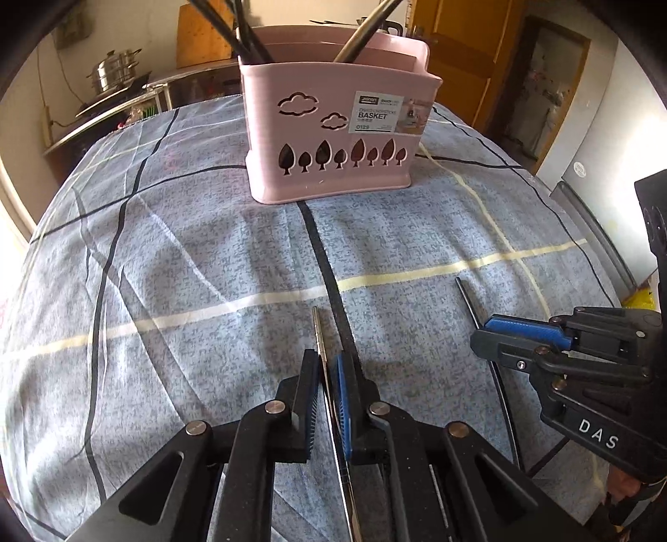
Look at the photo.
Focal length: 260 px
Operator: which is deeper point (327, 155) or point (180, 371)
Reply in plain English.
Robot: I'd go with point (327, 155).
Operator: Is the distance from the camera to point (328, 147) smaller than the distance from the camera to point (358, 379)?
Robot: no
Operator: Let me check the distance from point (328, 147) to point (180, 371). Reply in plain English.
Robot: It's about 17.6cm.
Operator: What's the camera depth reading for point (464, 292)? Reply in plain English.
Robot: Its depth is about 15.8cm.
